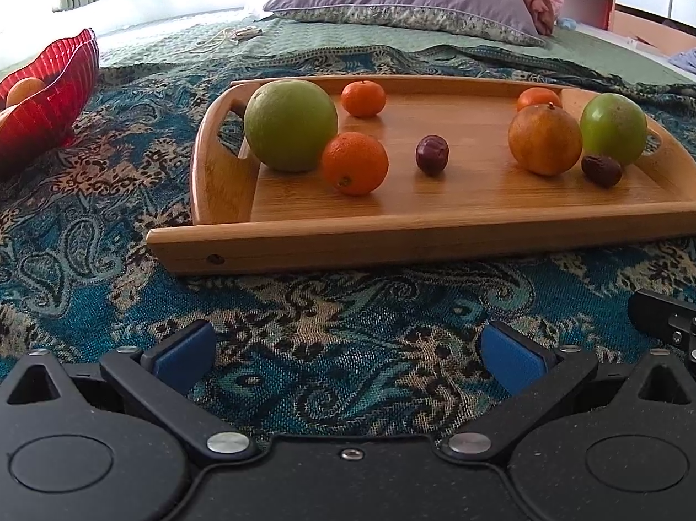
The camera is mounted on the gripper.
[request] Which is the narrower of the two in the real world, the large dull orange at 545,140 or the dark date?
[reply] dark date
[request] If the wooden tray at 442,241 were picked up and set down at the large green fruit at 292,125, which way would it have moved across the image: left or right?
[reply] left
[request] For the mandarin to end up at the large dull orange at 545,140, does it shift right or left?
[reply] right
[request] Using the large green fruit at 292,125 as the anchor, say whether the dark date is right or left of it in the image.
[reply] right
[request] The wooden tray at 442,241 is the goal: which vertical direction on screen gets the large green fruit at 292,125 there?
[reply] down
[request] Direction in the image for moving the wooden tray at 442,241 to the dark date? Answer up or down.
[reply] up
